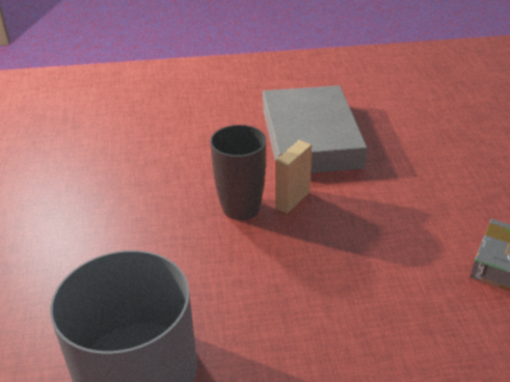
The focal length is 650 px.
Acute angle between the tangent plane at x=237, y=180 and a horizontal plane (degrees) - 88°
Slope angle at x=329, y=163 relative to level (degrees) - 90°
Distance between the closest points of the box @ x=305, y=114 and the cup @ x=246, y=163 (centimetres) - 4.0 centimetres
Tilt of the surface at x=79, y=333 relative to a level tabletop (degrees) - 89°
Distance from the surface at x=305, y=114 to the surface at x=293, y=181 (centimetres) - 12.8 centimetres
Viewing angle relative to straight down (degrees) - 51°
